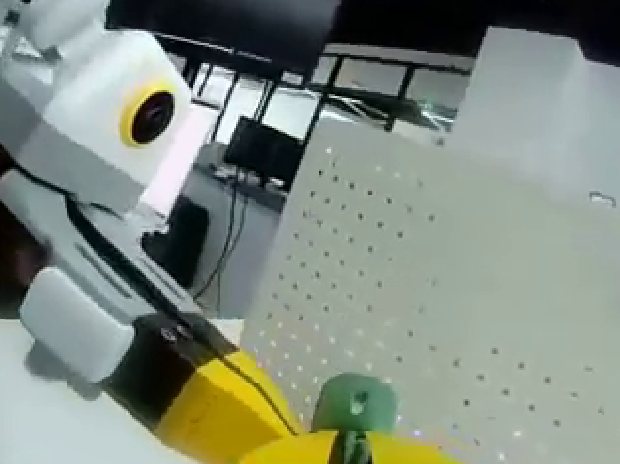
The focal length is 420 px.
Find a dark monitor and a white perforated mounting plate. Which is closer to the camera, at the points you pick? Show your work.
Dark monitor: at (260, 148), depth ≈ 275.4 cm
White perforated mounting plate: at (526, 315), depth ≈ 30.0 cm
Comparison: 30.0 < 275.4
Closer: white perforated mounting plate
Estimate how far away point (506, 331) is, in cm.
30.9
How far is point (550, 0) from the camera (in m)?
2.133
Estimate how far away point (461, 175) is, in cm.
35.3
